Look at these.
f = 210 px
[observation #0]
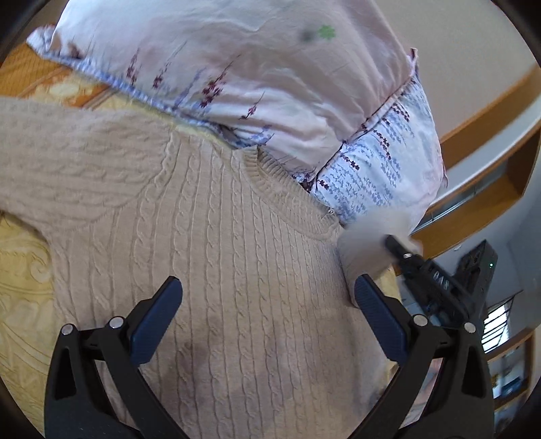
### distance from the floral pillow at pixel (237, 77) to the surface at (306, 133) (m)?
Measured point to point, the floral pillow at pixel (237, 77) and the surface at (306, 133) are 0.124 metres apart.

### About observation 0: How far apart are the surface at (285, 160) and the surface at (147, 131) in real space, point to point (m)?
The straight-line distance between the surface at (285, 160) and the surface at (147, 131) is 0.192 metres.

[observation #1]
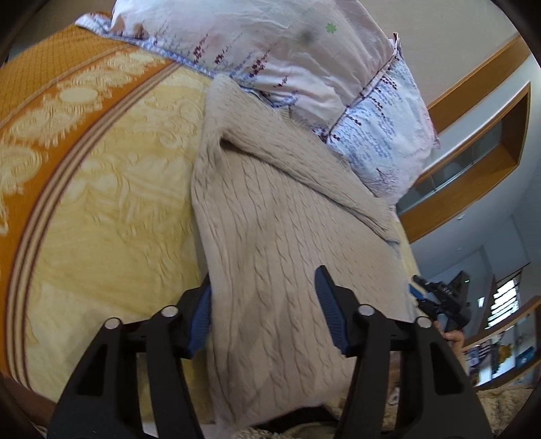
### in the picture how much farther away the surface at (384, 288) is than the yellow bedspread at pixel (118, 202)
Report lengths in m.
The depth gap between the yellow bedspread at pixel (118, 202) and the farther surface at (384, 288) is 0.180 metres.

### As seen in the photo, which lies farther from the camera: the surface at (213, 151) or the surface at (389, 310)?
In terms of distance to the camera, between the surface at (213, 151) and the surface at (389, 310) the larger belongs to the surface at (389, 310).

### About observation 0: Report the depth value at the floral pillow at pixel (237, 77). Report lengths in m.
The z-distance from the camera to the floral pillow at pixel (237, 77) is 0.194 metres.

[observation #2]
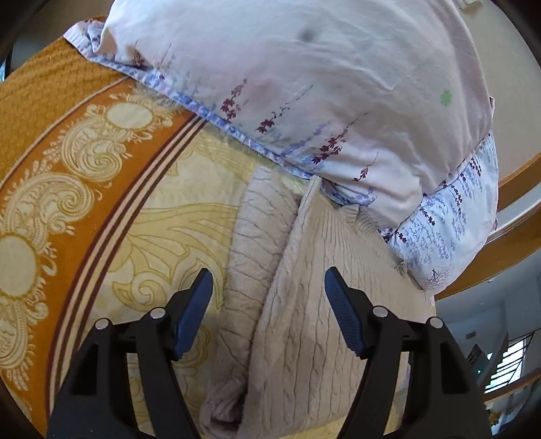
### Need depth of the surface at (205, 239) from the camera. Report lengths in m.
The surface at (205, 239) appears at a camera distance of 0.135 metres.

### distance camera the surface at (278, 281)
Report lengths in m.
The z-distance from the camera to the surface at (278, 281) is 0.138 metres.

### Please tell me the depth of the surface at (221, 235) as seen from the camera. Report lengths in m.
Measured from the camera, the surface at (221, 235) is 0.146 metres away.

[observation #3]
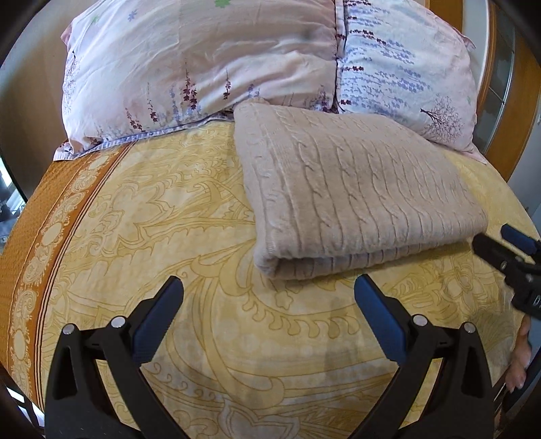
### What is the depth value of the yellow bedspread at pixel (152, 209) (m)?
The depth of the yellow bedspread at pixel (152, 209) is 0.174 metres.

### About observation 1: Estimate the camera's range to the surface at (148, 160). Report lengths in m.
As far as I can tell, the surface at (148, 160) is 0.128 metres from the camera.

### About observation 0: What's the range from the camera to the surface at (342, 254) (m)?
The camera is separated from the surface at (342, 254) by 0.321 metres.

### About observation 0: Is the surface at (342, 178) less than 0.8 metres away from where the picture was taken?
yes

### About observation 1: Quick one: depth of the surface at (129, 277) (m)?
The surface at (129, 277) lies at roughly 0.086 metres from the camera.

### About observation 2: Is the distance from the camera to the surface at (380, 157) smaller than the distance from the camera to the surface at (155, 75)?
no

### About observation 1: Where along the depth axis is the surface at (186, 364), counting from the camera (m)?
The surface at (186, 364) sits 0.082 metres from the camera.

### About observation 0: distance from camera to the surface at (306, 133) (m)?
The camera is separated from the surface at (306, 133) by 0.271 metres.

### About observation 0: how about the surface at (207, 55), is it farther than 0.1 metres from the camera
yes

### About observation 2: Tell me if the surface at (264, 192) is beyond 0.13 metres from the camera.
yes

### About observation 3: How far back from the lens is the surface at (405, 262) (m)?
The camera is separated from the surface at (405, 262) by 0.142 metres.

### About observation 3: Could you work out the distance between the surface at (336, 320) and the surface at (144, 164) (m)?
The vector from the surface at (336, 320) to the surface at (144, 164) has a length of 0.270 metres.

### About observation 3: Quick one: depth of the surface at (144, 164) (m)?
From where the picture was taken, the surface at (144, 164) is about 0.228 metres away.

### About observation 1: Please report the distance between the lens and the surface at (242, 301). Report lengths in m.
The camera is separated from the surface at (242, 301) by 0.119 metres.

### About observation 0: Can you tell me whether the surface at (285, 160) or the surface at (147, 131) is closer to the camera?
Of the surface at (285, 160) and the surface at (147, 131), the shallower in depth is the surface at (147, 131).

